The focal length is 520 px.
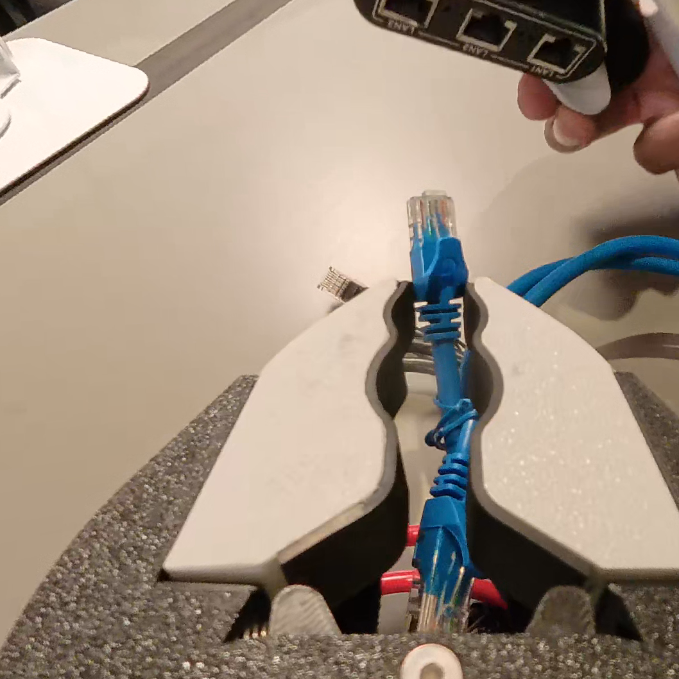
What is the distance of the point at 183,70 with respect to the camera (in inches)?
15.47

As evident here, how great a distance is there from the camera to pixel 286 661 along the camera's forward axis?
5.3 cm

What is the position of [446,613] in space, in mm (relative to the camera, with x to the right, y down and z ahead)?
(23, 56, 106)

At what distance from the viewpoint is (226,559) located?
2.69 inches

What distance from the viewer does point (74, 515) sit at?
0.214 meters

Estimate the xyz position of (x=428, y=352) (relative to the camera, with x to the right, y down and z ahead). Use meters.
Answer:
(0.036, 0.004, 0.191)

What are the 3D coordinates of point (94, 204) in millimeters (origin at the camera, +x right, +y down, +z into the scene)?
(-131, -77, 321)

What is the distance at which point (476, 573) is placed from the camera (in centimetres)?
10.9

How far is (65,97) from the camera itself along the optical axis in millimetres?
389

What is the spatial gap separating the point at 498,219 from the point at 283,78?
200 mm

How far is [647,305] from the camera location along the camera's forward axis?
202mm

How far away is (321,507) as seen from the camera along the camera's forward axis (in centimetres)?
7.3

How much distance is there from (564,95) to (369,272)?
0.380ft

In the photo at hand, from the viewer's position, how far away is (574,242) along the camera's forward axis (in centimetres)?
23.1
